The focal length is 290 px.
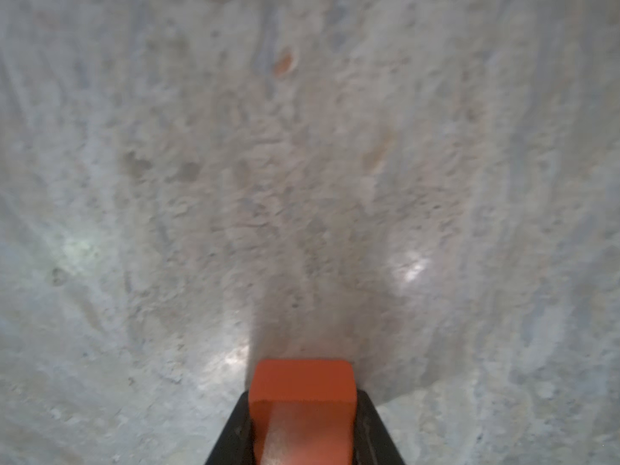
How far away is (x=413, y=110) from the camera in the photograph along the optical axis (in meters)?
0.069

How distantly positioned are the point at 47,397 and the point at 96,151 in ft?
0.282

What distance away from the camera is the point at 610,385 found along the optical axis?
9.2 centimetres

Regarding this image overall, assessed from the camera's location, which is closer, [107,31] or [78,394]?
[107,31]

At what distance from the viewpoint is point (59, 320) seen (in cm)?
8.7

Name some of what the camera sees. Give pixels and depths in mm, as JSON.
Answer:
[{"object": "mottled stone tabletop", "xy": [309, 168], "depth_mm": 73}]

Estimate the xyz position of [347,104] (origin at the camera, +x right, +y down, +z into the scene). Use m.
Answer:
(0.009, -0.028, 0.069)

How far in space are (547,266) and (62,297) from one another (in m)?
0.140

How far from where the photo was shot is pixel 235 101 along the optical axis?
0.225 feet

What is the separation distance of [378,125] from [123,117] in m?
0.061

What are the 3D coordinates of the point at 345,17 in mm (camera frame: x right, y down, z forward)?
(8, -43, 64)

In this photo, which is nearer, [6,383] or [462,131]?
[462,131]

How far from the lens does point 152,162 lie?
0.073 metres

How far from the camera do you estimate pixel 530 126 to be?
0.229 feet

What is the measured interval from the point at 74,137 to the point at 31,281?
1.75 inches

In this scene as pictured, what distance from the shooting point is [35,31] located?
65 mm

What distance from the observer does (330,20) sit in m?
0.064
